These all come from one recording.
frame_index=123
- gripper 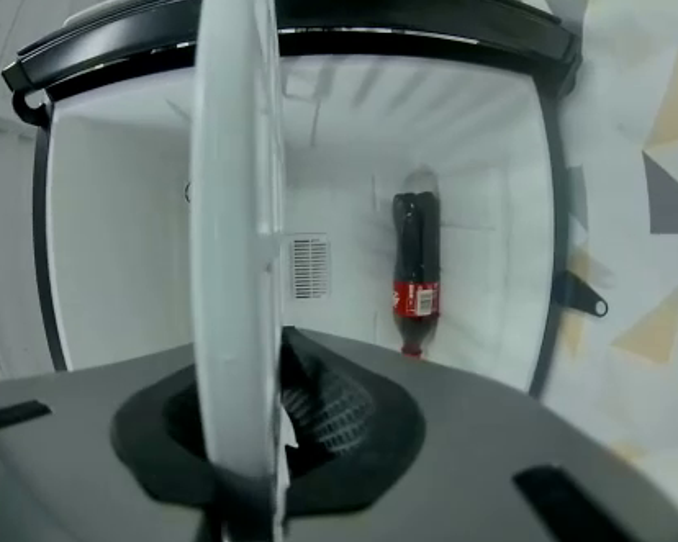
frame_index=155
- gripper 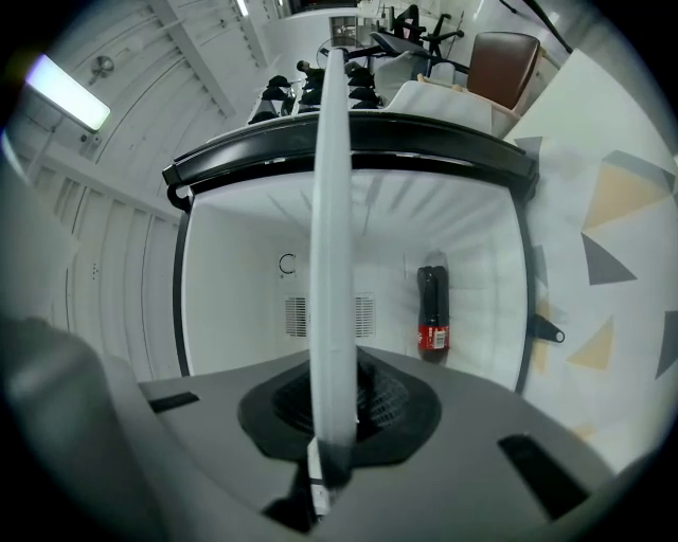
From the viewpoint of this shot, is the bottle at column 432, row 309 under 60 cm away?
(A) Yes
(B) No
A
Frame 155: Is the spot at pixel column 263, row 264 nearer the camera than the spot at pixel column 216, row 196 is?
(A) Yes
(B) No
B
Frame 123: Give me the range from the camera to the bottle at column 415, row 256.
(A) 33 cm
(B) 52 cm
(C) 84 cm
A
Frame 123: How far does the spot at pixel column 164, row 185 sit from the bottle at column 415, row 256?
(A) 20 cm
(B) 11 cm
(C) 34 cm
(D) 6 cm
C
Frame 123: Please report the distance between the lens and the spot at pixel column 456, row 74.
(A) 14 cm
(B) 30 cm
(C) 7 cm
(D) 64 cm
A
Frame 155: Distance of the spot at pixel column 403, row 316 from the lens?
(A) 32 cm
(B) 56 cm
A
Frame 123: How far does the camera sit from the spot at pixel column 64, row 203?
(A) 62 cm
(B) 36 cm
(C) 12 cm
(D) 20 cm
C
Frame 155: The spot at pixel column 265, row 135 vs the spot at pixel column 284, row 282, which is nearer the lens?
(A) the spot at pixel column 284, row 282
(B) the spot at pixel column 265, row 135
B
